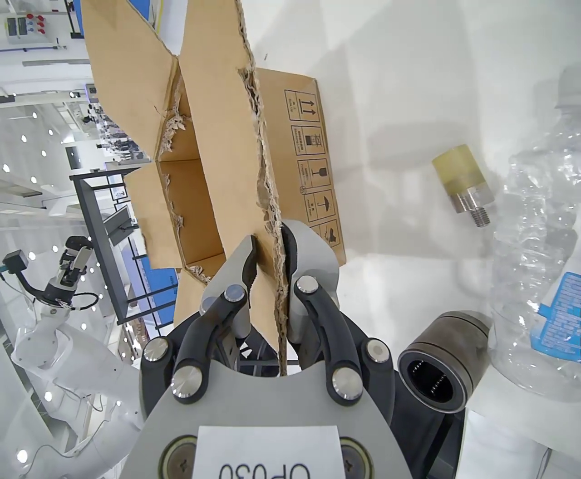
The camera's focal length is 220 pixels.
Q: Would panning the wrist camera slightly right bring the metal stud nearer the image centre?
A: Yes.
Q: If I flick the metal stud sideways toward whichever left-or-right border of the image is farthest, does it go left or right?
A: Left.
